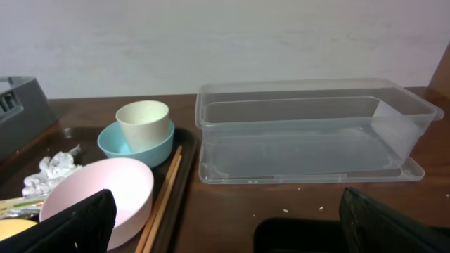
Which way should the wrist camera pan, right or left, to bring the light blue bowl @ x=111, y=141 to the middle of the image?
Left
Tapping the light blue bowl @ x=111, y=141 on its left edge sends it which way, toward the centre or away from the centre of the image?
Toward the centre
